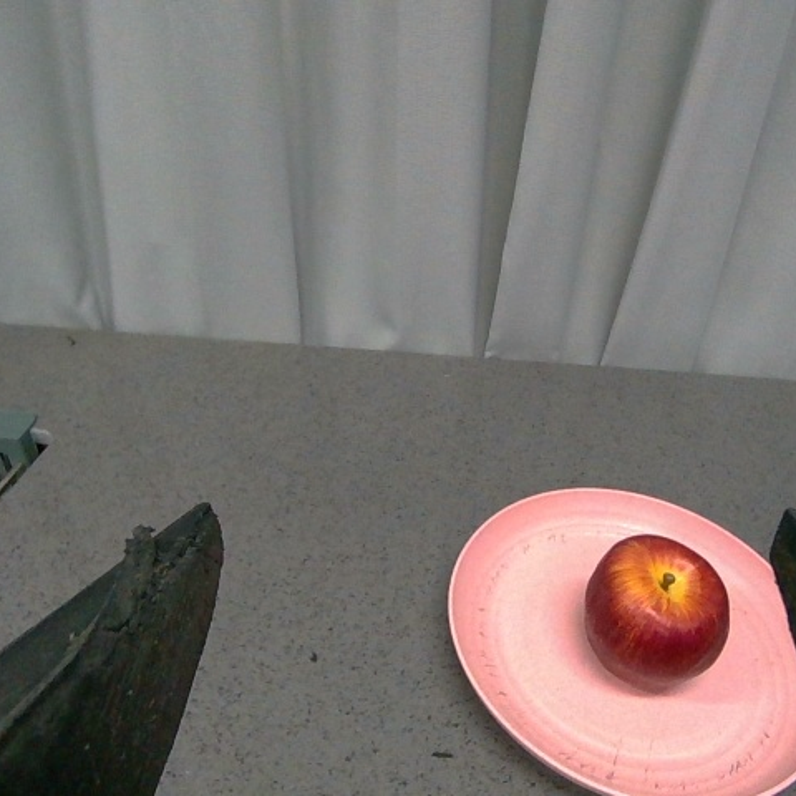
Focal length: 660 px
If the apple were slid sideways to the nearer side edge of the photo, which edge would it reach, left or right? Right.
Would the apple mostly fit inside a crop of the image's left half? No.
